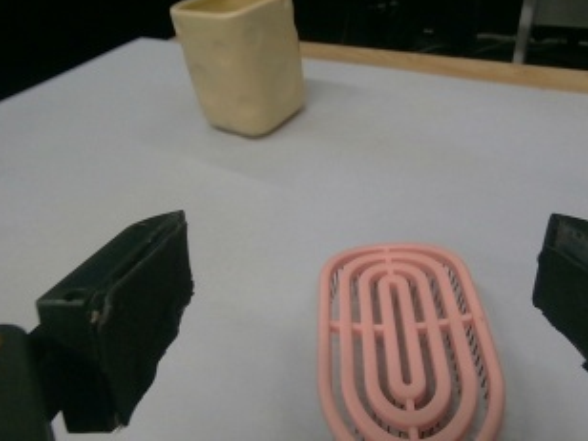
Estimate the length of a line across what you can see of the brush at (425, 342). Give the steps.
Physical size ≈ 7.1 cm
Edge pixels: (319, 342), (491, 342)
Size in pixels = 491 − 319 = 172 px
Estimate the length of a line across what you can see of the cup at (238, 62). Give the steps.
Physical size ≈ 9.9 cm
Edge pixels: (192, 78), (299, 42)
Size in pixels = √((299 − 192)² + (78 − 42)²) = 113 px
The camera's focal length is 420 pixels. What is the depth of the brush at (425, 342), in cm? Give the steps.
Distance = focal length × physical size ÷ size in pixels = 420 × 7.1 ÷ 172 = 17.3 cm
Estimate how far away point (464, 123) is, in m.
0.358
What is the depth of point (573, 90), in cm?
41.0
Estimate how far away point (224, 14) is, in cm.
30.9
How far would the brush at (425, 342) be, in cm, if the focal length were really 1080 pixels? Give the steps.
Distance = focal length × physical size ÷ size in pixels = 1080 × 7.1 ÷ 172 = 44.6 cm
